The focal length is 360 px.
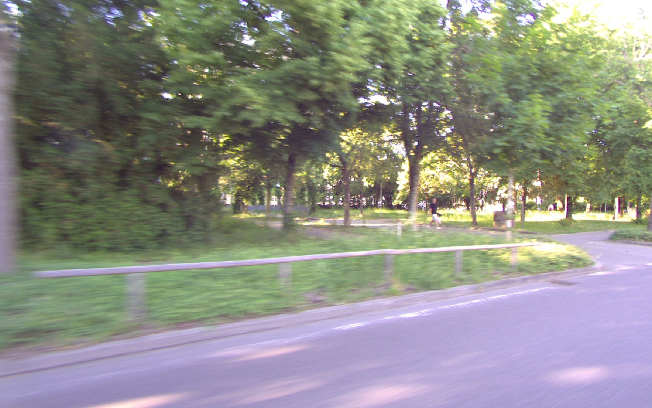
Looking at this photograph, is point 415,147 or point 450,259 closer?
point 450,259

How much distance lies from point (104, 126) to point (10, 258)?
570 cm

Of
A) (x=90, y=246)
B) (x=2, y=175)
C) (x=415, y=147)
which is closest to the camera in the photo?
(x=2, y=175)

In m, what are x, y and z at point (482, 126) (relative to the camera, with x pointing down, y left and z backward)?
(-2.41, -5.06, -11.85)

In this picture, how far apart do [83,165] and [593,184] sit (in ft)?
93.2

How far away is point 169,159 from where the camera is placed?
9.67 meters

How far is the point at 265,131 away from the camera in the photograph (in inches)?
410

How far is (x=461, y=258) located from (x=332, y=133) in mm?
4530

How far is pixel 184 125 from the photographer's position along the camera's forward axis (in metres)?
8.40

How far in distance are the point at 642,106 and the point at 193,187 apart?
18506 mm

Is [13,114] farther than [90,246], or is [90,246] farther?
[90,246]

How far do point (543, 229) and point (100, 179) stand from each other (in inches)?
826

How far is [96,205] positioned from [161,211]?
188cm

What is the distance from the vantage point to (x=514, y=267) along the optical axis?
27.9 ft

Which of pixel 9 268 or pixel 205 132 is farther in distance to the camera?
pixel 205 132

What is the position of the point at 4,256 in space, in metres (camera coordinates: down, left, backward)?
(0.64, 4.12, -4.57)

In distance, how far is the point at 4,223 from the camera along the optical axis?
4.58 m

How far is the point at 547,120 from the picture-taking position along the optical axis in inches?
404

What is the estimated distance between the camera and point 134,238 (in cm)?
939

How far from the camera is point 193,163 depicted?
963cm

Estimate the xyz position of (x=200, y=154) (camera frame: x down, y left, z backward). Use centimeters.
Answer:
(-128, 339, -976)

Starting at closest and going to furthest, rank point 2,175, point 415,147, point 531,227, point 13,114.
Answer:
point 2,175, point 13,114, point 415,147, point 531,227

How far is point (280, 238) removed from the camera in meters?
12.8
